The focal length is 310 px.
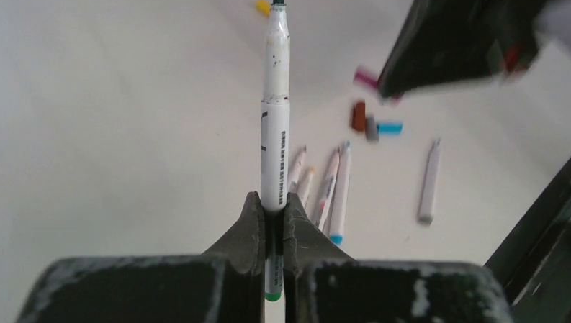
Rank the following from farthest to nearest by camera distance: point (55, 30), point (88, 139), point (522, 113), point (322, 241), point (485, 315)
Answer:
point (522, 113) > point (55, 30) > point (88, 139) > point (322, 241) > point (485, 315)

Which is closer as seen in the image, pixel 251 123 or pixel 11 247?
pixel 11 247

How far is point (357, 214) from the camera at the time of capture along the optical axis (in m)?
0.304

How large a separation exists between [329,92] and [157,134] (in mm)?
197

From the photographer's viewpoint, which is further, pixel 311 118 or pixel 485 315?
pixel 311 118

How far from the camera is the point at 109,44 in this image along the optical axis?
1.050 feet

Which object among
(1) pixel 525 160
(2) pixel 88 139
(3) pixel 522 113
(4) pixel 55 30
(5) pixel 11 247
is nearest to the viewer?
(5) pixel 11 247

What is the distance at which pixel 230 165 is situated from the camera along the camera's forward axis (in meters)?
0.293

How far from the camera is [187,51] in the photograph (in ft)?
1.119

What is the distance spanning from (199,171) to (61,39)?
0.202m

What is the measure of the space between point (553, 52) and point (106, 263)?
0.719 m

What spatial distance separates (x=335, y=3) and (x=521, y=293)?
41.7 cm

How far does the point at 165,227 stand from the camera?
0.254 metres

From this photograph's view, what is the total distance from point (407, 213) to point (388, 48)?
23.7 cm

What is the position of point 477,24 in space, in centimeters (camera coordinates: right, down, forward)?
(11.1, -8.0, 18.1)

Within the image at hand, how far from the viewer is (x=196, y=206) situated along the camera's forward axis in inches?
10.55

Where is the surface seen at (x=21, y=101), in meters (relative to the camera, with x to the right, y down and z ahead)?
(-0.237, -0.054, 0.270)

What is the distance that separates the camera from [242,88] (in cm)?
33.7

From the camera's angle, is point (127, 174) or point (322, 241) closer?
point (322, 241)

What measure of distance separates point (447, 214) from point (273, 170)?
0.285 metres

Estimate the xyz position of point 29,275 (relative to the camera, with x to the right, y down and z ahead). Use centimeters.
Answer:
(-18.4, 8.2, 21.6)

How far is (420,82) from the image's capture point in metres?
0.227

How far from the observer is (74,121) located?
0.274 m
